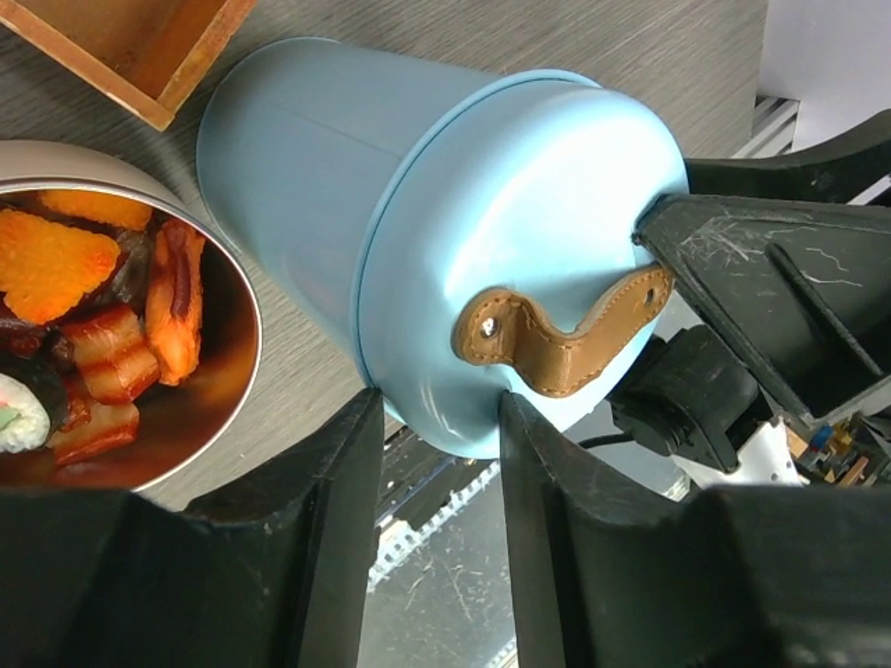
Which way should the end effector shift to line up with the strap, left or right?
right

